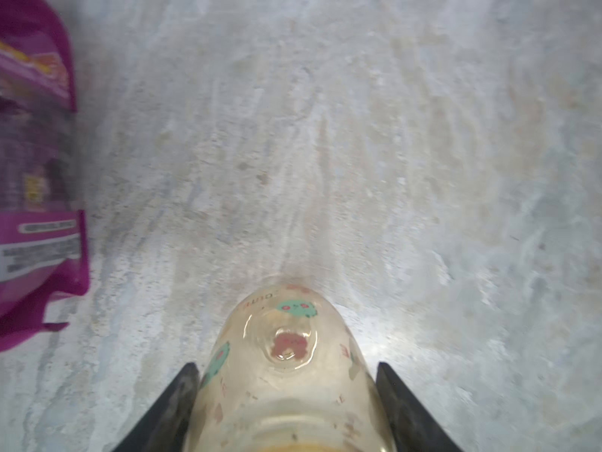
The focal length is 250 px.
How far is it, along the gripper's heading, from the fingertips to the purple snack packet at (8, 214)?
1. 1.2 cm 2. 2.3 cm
2
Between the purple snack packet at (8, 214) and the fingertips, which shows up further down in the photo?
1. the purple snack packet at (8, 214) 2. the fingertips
2
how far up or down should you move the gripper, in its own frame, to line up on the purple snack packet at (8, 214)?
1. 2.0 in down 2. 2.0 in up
2
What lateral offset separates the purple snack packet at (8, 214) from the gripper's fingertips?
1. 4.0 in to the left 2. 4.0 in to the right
1
